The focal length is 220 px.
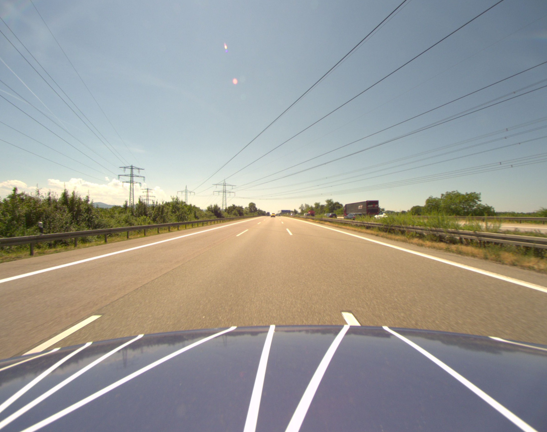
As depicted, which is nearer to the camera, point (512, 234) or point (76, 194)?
point (512, 234)

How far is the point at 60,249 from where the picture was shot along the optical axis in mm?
12259

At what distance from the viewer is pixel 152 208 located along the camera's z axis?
2729 centimetres

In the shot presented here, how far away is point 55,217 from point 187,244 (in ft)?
31.4

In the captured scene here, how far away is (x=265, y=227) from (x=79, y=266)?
61.3 ft

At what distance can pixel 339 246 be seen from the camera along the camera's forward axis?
34.3ft

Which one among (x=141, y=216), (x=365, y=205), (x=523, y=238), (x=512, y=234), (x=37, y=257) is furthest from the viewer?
(x=365, y=205)

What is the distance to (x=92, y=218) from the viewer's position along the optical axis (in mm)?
16465

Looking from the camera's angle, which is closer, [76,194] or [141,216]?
[76,194]

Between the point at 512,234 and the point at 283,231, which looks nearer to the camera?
the point at 512,234

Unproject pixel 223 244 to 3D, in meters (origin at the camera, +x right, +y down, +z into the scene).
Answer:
(-2.71, 1.55, 11.88)

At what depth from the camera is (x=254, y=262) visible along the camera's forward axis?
7.41 m

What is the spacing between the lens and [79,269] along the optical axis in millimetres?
6981

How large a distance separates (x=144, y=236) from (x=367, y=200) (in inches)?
1631

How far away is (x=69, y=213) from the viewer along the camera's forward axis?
52.2ft

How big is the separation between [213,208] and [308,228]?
124 ft

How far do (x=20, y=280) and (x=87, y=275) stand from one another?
1.50 meters

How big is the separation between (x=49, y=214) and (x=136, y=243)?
240 inches

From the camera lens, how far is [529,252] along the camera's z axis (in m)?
6.61

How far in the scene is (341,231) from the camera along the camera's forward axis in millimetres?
17875

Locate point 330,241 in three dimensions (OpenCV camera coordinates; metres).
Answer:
(3.14, 1.41, 12.04)

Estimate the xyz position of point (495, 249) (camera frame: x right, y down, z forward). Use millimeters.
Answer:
(6815, 1041, 6731)

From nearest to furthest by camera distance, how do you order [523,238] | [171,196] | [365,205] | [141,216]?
1. [523,238]
2. [141,216]
3. [171,196]
4. [365,205]
